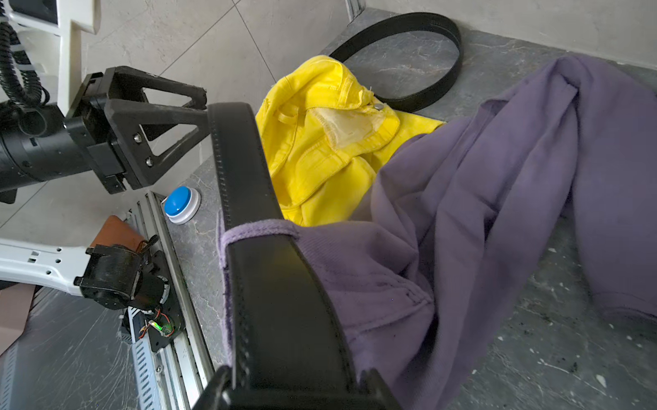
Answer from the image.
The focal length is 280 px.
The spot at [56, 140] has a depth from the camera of 7.8 inches.
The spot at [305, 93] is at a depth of 18.3 inches.
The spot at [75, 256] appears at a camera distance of 15.4 inches.
